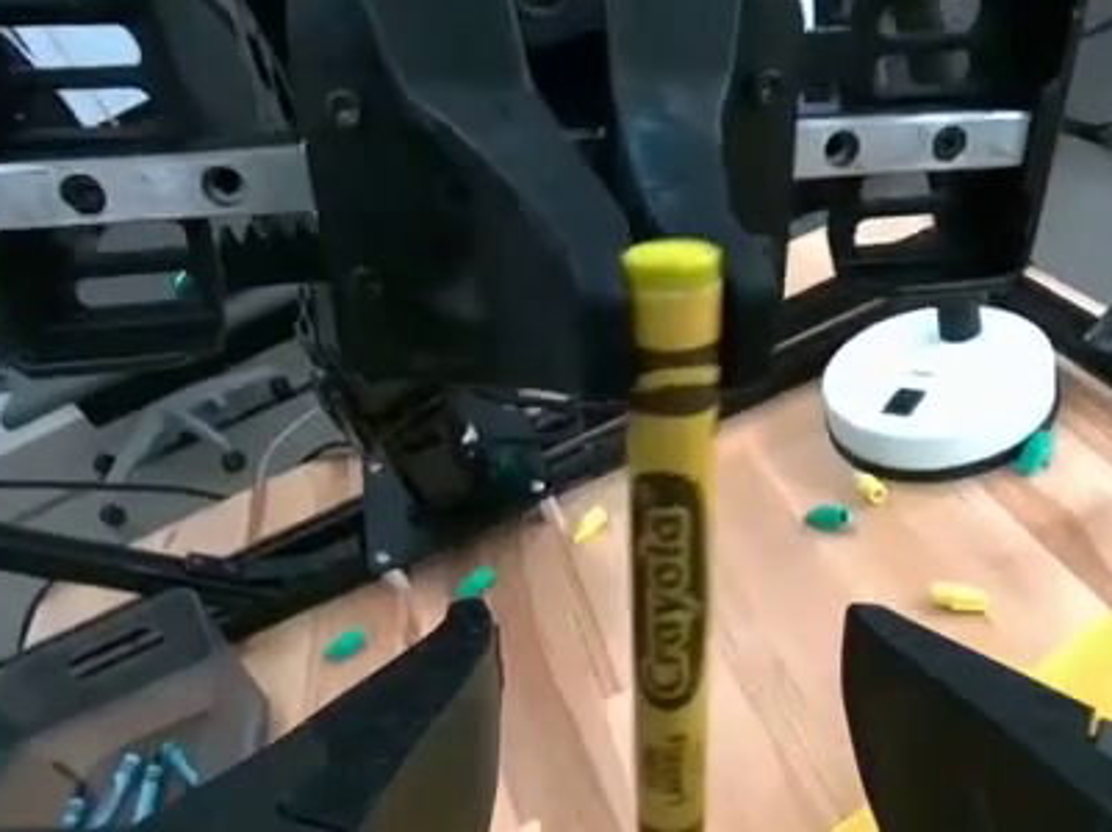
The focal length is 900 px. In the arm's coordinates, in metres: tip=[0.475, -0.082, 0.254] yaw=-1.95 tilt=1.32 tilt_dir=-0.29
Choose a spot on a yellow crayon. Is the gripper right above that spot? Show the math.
Yellow crayon: pixel (666, 569)
Spot straight below the gripper: (689, 639)
Error right in the image ≈ 0.002 m
Error up in the image ≈ -0.007 m (as if seen from straight overhead; perspective puts the point's pixel above the landing spot)
Image right, in the arm's axes = (cos(yaw), sin(yaw)) = (cos(-1.95), sin(-1.95)) = (-0.370, -0.929)
Image up, in the arm's axes = (-sin(yaw), cos(yaw)) = (0.929, -0.370)
Move = error right × image right + error up × image up = 0.002 × (-0.370, -0.929) + (-0.007) × (0.929, -0.370) = (-0.007, 0.001) m
Target = tip + move = (0.475, -0.082) + (-0.007, 0.001) = (0.468, -0.081) m
Length of the move = √((-0.007)² + 0.001²) = 0.007 m
Lined up (within 0.02 m)? 0.007 < 0.02, so yes
